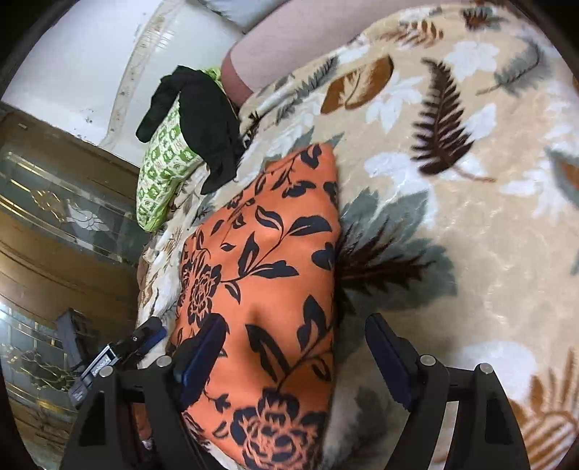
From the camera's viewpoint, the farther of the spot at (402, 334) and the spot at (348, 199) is the spot at (348, 199).
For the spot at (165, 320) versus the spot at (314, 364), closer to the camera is the spot at (314, 364).
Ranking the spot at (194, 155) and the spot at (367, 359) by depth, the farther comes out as the spot at (194, 155).
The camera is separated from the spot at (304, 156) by 190 millimetres.
